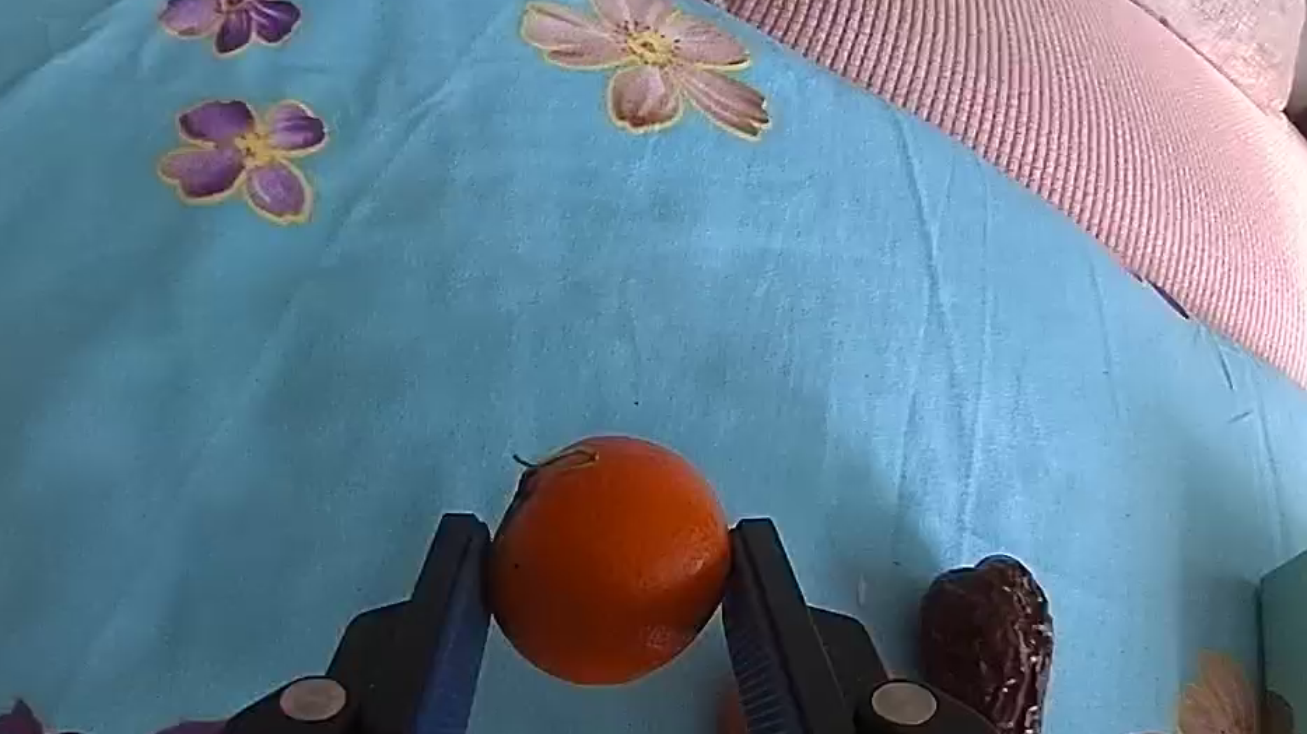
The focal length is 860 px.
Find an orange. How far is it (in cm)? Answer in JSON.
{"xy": [609, 561], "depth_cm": 10.6}
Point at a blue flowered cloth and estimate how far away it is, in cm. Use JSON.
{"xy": [49, 308], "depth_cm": 15.4}
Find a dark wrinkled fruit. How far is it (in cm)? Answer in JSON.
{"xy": [990, 636], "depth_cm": 16.8}
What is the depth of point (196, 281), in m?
0.172
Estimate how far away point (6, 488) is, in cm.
13.1
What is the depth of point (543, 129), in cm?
24.0
